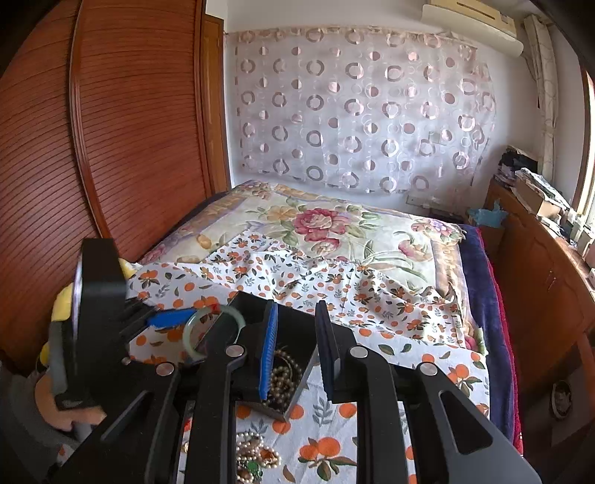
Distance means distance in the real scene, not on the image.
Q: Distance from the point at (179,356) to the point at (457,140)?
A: 2.04 m
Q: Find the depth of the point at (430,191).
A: 1.65 m
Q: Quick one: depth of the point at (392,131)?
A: 1.52 m
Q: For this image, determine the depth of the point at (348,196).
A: 1.98 m
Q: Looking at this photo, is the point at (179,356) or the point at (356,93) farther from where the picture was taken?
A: the point at (356,93)
